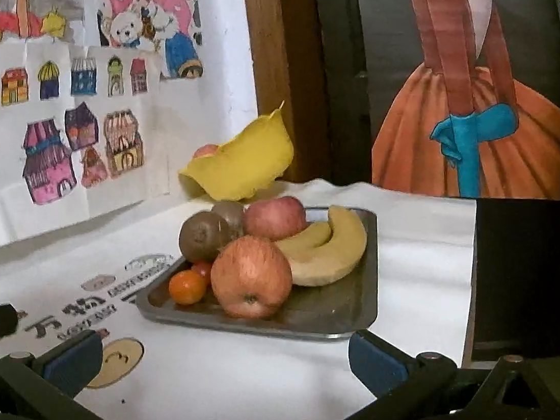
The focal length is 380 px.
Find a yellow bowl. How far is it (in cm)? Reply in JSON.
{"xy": [256, 157], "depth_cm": 58.7}
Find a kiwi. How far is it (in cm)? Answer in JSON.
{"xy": [205, 233], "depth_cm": 37.3}
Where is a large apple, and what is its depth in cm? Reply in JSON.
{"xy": [250, 277], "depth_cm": 27.7}
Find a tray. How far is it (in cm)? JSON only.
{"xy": [332, 312], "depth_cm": 30.2}
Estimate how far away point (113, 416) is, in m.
0.213
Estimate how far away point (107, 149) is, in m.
0.555
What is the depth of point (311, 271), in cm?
33.6
